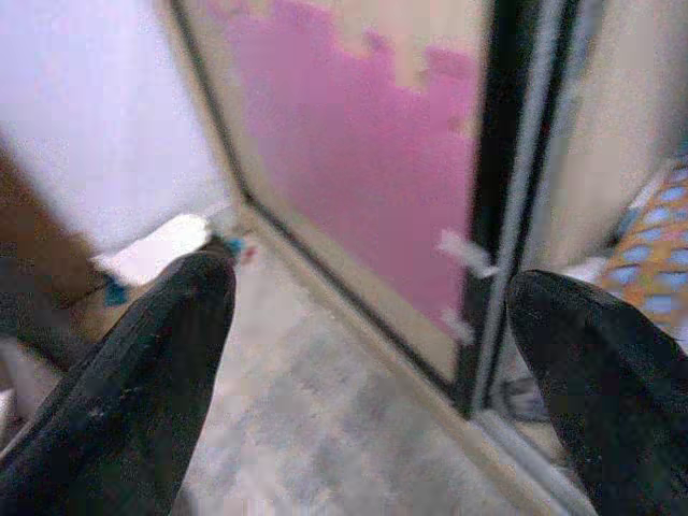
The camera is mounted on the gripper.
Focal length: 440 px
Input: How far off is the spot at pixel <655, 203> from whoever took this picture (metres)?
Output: approximately 0.581m
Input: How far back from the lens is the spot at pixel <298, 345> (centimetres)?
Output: approximately 101.2cm
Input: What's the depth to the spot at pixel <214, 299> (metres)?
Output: approximately 0.088m
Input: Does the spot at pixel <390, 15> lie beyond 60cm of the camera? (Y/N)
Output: N
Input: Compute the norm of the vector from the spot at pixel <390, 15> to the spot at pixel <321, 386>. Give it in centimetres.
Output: approximately 74.3cm
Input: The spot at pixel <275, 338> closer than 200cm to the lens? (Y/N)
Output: Y
